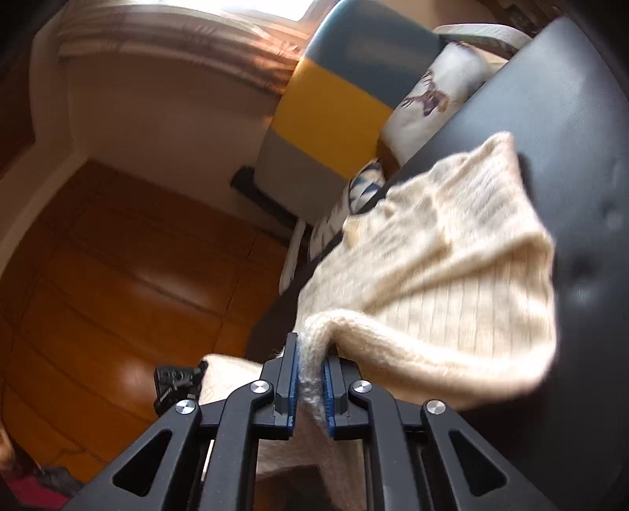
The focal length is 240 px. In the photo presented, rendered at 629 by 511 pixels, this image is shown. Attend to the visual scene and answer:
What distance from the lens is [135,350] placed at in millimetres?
1046

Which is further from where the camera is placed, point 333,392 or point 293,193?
point 293,193

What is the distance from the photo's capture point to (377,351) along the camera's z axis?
0.11 meters

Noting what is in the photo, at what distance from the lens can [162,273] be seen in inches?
51.22

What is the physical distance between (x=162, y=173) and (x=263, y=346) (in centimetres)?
147.2

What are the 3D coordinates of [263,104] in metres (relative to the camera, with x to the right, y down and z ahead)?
(-0.243, -0.879, 1.012)

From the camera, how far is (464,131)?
24.6cm

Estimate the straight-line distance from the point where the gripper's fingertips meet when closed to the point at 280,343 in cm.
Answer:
57.3

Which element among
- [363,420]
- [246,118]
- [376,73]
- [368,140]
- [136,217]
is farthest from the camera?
[136,217]

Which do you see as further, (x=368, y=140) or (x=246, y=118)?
(x=246, y=118)

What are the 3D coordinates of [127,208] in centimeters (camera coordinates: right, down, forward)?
(-132.0, -47.8, 133.7)

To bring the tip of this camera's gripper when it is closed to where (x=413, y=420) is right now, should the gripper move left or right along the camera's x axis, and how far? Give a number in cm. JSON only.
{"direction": "right", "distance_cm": 3.3}

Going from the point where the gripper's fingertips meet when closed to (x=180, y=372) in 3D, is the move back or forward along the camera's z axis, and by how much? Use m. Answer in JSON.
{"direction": "forward", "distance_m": 0.276}

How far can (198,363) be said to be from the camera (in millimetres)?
1192

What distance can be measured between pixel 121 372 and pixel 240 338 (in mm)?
778

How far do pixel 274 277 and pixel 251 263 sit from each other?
0.633 feet

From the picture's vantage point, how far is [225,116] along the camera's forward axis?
1.07 metres

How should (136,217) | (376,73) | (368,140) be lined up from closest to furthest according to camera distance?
(376,73), (368,140), (136,217)

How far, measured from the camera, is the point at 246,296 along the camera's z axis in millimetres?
1507

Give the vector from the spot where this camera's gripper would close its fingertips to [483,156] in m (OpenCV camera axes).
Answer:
(0.197, -0.170, 0.069)

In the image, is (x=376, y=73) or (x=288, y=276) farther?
(x=288, y=276)

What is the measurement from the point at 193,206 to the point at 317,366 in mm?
1802

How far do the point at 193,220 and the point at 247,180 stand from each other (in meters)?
0.55

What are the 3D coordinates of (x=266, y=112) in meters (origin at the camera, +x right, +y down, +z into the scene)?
(-0.227, -0.850, 1.050)

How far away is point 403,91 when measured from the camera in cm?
60.5

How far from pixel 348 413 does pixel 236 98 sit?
1.39m

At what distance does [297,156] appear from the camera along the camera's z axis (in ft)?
3.25
